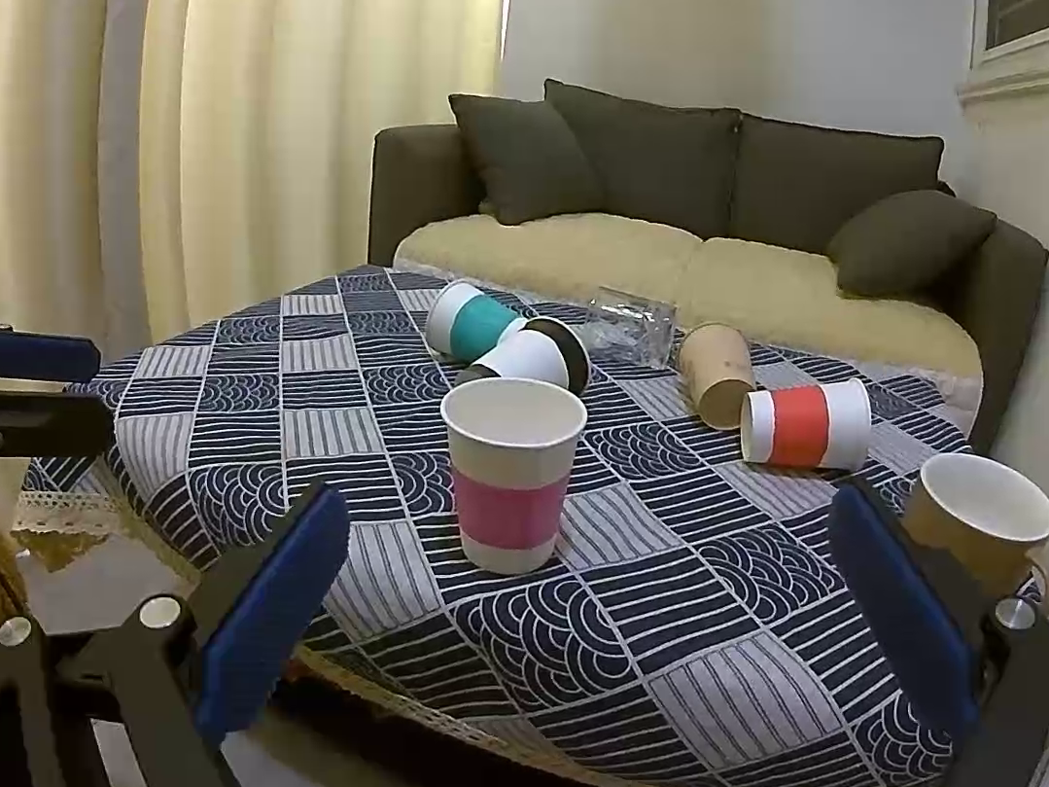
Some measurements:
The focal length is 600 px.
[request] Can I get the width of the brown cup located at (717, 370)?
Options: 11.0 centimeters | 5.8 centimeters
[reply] 5.8 centimeters
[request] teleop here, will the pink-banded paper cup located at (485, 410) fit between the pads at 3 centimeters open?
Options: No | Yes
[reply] No
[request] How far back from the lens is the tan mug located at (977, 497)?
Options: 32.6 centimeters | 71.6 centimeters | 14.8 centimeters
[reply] 32.6 centimeters
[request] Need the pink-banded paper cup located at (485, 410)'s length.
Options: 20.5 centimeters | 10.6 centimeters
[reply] 10.6 centimeters
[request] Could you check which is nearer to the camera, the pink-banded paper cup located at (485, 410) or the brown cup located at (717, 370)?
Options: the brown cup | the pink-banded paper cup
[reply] the pink-banded paper cup
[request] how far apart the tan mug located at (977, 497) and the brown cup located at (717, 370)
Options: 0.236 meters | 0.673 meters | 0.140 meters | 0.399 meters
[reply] 0.236 meters
